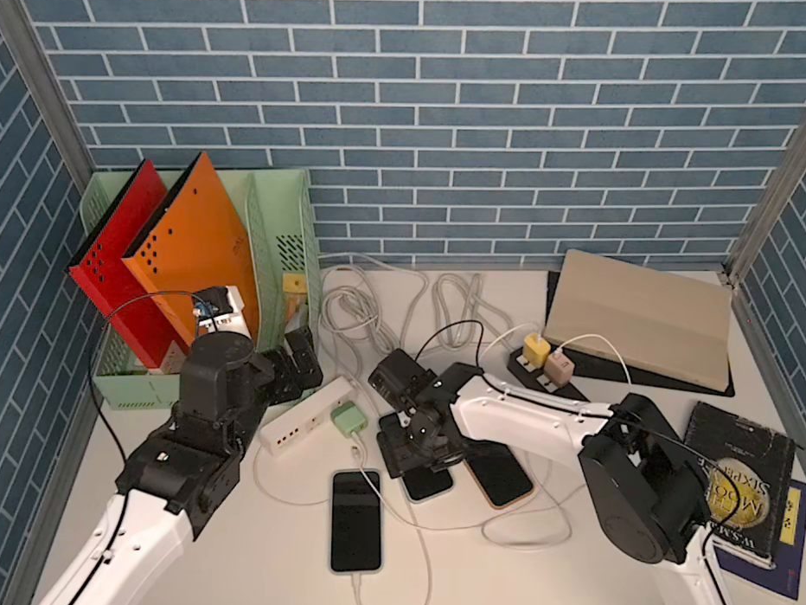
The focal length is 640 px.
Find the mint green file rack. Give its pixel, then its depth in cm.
(104, 189), 100.3 cm
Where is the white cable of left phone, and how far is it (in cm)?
(420, 533), 90.5 cm
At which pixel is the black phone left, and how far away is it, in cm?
(355, 505), 91.6 cm
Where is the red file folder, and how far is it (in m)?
(99, 264), 0.842 m
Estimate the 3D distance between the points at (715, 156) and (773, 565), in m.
0.652
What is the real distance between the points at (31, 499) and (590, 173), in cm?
103.3
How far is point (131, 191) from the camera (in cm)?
91.6
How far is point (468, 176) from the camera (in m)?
1.106
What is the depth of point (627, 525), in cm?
56.2
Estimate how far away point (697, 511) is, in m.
0.586
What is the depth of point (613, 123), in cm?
103.7
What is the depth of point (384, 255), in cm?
125.4
